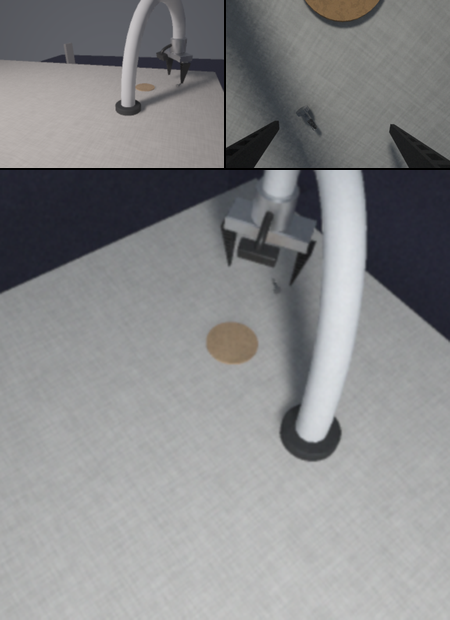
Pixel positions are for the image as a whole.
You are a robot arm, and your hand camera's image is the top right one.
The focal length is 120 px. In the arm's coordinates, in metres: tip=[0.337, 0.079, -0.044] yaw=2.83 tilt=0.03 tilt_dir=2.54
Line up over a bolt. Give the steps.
Bolt: pixel (306, 116)
Going straight down, the gripper lands at: (334, 113)
Gap right in the image ≈ -0.030 m
Gap up in the image ≈ 0.002 m
Image right, in the arm's axes = (cos(yaw), sin(yaw)) = (cos(2.83), sin(2.83)) = (-0.952, 0.307)
Image up, in the arm's axes = (-sin(yaw), cos(yaw)) = (-0.307, -0.952)
Move = gap right × image right + gap up × image up = -0.030 × (-0.952, 0.307) + 0.002 × (-0.307, -0.952) = (0.028, -0.011) m
New position = tip + move = (0.337, 0.079) + (0.028, -0.011) = (0.365, 0.068) m
Distance to move = √(0.028² + (-0.011)²) = 0.030 m
Lined up to begin with (within 0.02 m)? 0.030 ≥ 0.02, so no
